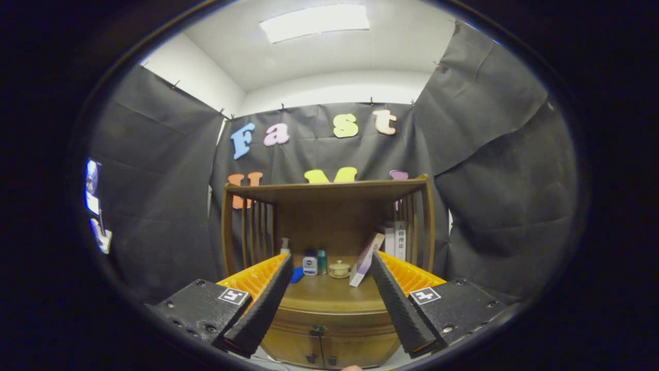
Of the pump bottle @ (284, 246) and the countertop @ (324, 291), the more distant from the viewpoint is the pump bottle.
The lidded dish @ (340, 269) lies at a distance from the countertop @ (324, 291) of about 5.2 in.
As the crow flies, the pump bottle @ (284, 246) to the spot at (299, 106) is 55.2 in.
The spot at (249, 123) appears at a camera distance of 52.7 in.
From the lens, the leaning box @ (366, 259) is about 19.4 in away.
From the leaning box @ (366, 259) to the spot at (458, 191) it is 27.4 in.
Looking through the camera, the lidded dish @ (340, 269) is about 22.1 in away.
